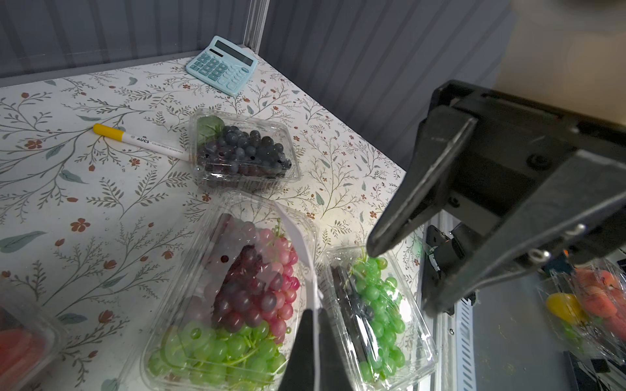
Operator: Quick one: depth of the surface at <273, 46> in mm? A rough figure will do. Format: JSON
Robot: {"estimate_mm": 732}
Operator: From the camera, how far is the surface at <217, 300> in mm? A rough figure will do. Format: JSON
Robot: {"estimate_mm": 225}
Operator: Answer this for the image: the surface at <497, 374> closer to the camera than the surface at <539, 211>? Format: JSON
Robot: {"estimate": false}
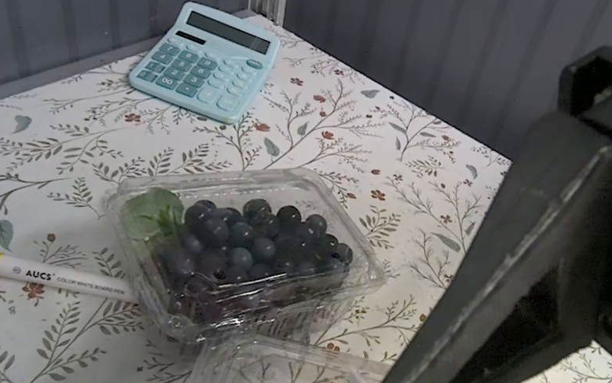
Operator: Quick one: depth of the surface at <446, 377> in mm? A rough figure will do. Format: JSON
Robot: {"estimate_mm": 106}
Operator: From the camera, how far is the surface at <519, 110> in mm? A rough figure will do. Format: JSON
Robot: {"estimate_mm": 717}
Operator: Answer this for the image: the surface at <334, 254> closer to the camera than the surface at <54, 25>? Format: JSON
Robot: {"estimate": true}
